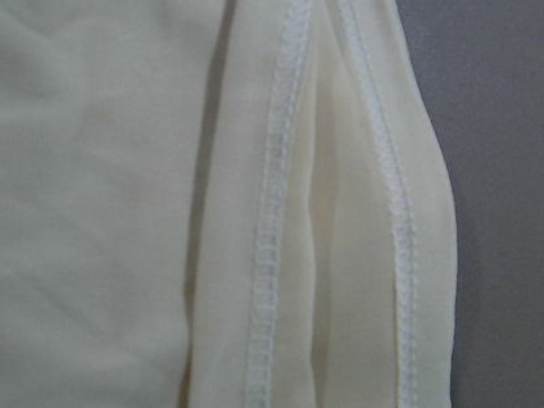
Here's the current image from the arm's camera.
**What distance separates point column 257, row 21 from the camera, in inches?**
6.7

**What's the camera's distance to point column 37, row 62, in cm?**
16.1

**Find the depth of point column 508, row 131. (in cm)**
18.8

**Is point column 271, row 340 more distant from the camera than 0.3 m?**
No

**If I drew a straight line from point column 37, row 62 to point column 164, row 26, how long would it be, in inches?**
1.4

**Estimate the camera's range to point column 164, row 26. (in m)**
0.170

